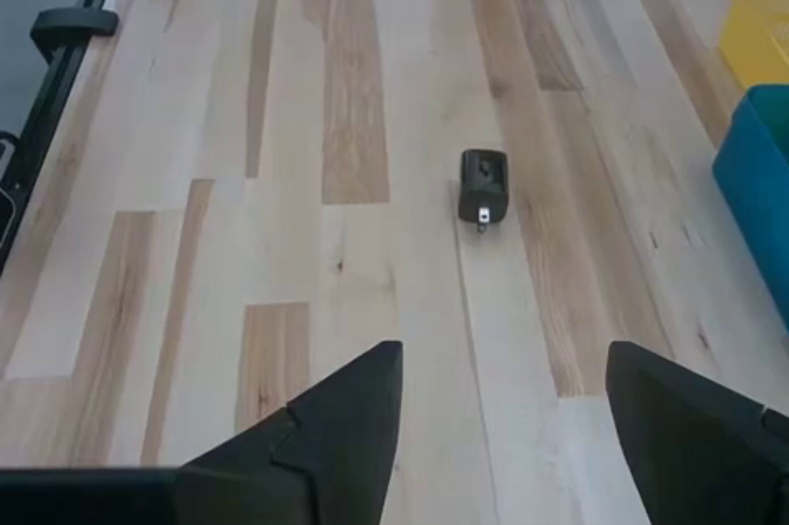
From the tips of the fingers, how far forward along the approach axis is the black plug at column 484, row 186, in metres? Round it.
about 0.25 m
